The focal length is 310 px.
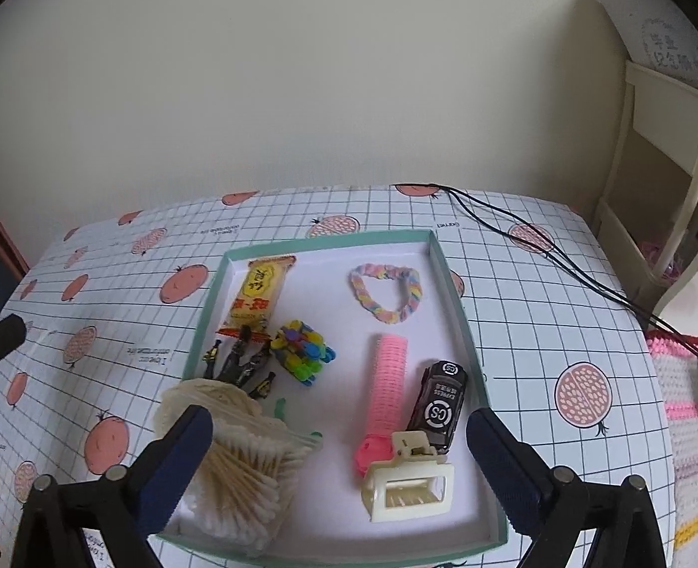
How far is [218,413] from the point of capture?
0.514 feet

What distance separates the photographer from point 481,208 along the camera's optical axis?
39.8 cm

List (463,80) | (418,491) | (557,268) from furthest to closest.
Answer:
(463,80), (557,268), (418,491)

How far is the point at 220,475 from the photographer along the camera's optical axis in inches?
5.30

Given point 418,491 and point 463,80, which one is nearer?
point 418,491

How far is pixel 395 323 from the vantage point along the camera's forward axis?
26.8 cm

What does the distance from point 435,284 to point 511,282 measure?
0.088m

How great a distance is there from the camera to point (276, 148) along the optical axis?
0.472 m

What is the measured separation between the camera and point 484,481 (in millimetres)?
164

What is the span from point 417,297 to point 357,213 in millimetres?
187

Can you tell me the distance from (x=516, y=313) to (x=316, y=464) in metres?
0.225

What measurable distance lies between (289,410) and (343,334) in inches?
3.20

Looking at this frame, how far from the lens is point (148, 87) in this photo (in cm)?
40.2

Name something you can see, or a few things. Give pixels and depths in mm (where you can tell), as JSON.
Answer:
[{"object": "teal-rimmed white tray", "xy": [453, 284], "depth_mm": 257}, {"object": "black toy car", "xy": [440, 405], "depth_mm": 183}, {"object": "colourful toy", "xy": [302, 350], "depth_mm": 218}, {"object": "black cable", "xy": [531, 245]}, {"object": "knitted mat", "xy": [690, 445]}, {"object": "pink hair roller", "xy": [383, 394], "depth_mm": 197}]

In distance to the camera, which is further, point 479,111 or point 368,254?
point 479,111

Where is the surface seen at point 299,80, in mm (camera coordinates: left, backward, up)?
(72, -398, 320)

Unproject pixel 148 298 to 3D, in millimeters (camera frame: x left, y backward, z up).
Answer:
(259, -336, -12)

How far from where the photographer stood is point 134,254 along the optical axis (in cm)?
42.2
